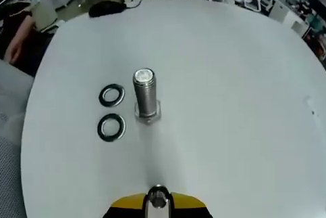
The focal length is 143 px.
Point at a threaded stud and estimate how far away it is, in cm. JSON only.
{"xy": [144, 94], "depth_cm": 12.2}
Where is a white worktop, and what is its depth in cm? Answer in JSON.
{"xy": [231, 104], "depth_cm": 17.4}
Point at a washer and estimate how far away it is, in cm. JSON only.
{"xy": [158, 197], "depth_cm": 12.0}
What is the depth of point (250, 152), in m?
0.150
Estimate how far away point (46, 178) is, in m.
0.148
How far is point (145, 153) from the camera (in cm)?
15.6
